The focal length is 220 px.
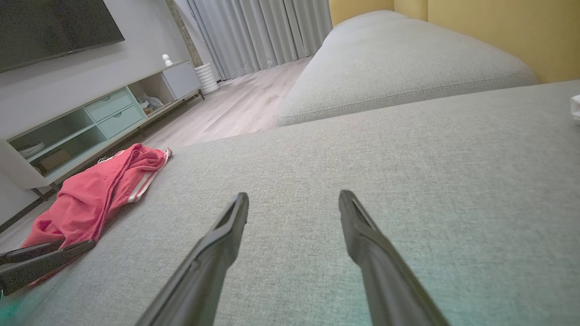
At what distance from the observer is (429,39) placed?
2.049 ft

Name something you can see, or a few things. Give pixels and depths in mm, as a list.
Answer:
- low cabinet [91,118]: 1719 mm
- TV [55,27]: 1696 mm
- wood floor [235,108]: 2086 mm
- yellow wall [498,27]: 534 mm

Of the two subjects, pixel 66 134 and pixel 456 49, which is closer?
pixel 456 49

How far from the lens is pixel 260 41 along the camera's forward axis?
10.967 feet

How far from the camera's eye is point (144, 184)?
0.316 metres

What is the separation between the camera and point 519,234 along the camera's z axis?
0.125 metres

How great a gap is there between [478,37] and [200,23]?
3.875 metres

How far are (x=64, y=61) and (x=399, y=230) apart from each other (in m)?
2.845

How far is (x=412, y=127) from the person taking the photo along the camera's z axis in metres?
0.247

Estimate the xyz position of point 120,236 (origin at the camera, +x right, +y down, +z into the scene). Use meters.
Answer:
(-0.190, 0.061, 0.246)

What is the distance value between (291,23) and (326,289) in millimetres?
3775

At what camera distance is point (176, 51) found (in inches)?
116.75

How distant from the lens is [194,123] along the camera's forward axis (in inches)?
83.39

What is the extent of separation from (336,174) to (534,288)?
5.80 inches

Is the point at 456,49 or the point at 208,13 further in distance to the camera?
the point at 208,13

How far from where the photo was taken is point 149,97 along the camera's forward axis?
2.419m

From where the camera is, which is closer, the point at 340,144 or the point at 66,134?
the point at 340,144

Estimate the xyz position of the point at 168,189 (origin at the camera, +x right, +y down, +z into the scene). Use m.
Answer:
(-0.163, 0.011, 0.298)
